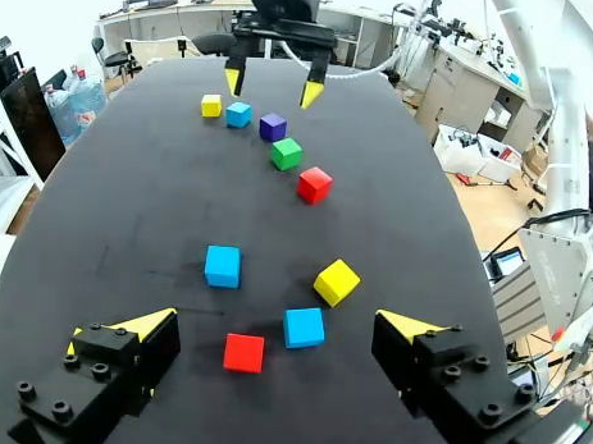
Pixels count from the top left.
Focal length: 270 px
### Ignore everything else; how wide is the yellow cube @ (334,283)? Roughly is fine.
Maybe 4 centimetres.

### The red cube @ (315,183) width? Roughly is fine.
That'd be about 4 centimetres.

